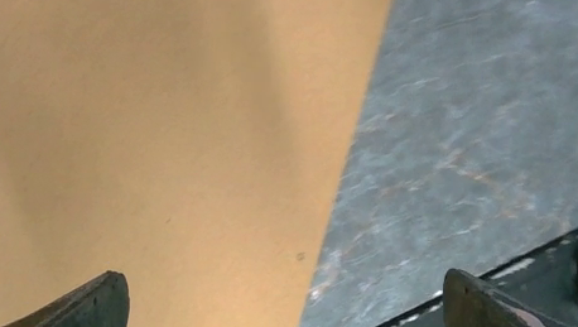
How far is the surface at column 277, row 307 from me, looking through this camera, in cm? About 33.9 cm from the camera.
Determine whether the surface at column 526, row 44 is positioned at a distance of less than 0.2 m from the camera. No
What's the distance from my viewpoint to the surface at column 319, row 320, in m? Approximately 0.358 m.
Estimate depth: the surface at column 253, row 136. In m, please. Roughly 0.322 m.
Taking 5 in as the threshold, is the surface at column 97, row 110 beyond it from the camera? Yes
